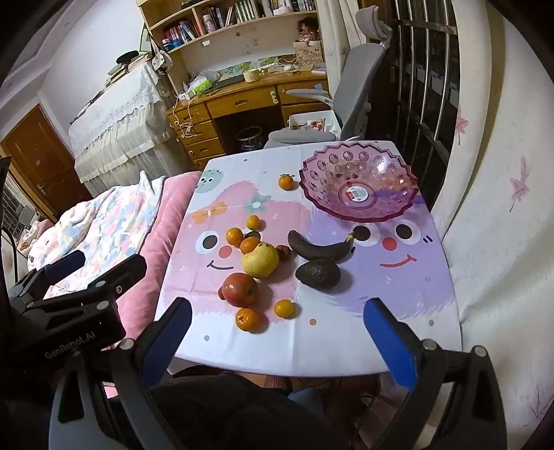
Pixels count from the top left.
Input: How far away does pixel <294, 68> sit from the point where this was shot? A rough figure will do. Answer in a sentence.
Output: Relative to the camera, pixel <294, 68> sits at a depth of 45 inches.
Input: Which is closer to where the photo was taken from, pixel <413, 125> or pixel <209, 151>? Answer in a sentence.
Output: Out of pixel <413, 125> and pixel <209, 151>, closest to the camera is pixel <413, 125>.
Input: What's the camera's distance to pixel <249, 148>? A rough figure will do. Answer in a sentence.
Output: Measured from the camera, pixel <249, 148> is 65 inches away.
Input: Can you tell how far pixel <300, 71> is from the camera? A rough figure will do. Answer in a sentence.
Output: Seen from the camera, pixel <300, 71> lies at a depth of 42 inches.
